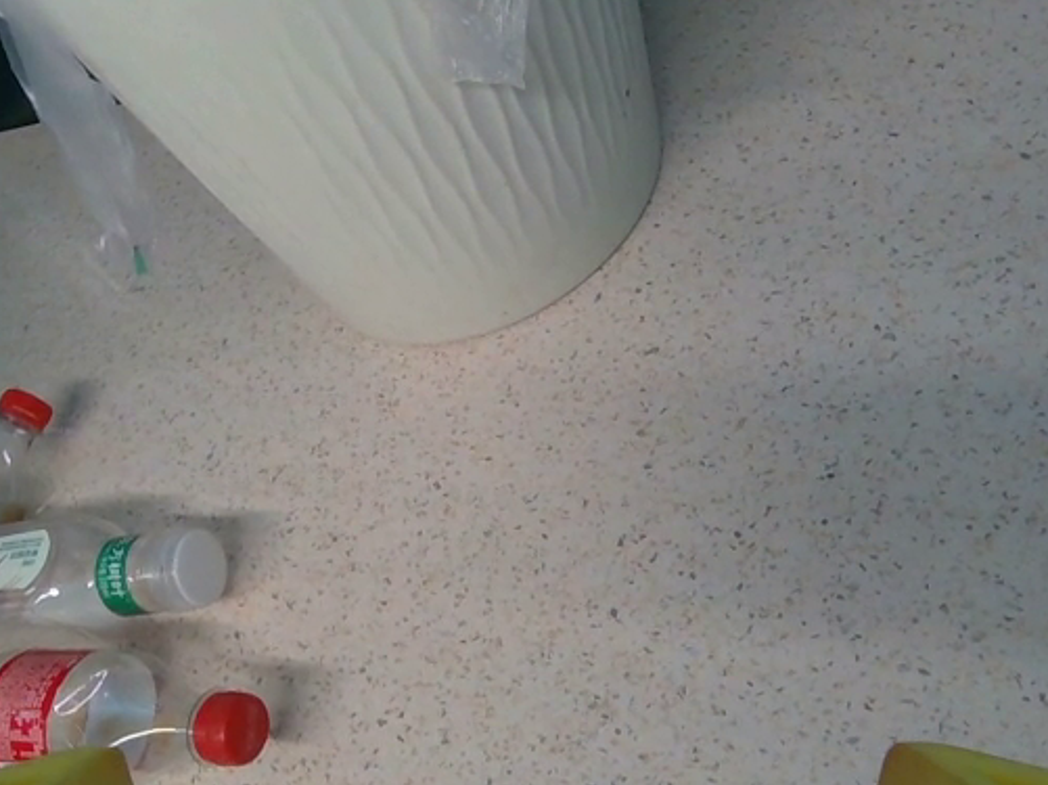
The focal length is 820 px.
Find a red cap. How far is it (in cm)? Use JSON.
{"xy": [229, 731], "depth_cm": 33.0}
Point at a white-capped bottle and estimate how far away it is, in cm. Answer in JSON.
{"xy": [61, 568], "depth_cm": 39.3}
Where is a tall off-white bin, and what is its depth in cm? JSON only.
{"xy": [434, 204], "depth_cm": 34.3}
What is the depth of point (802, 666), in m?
0.298
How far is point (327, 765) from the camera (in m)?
0.352
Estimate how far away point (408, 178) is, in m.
0.330
